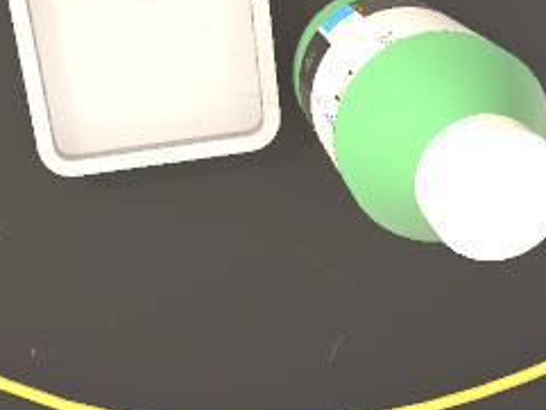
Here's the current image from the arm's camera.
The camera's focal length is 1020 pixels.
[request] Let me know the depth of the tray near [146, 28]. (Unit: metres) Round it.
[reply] Estimated at 0.34 metres.
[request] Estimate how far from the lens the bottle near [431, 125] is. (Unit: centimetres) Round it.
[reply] The bottle near [431, 125] sits about 24 centimetres away.
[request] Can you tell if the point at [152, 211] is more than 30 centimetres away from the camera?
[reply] Yes.
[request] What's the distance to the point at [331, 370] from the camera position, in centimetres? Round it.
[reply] About 39 centimetres.
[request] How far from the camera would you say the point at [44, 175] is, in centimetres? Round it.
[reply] Estimated at 35 centimetres.
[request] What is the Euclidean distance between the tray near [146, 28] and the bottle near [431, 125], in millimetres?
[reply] About 131 millimetres.
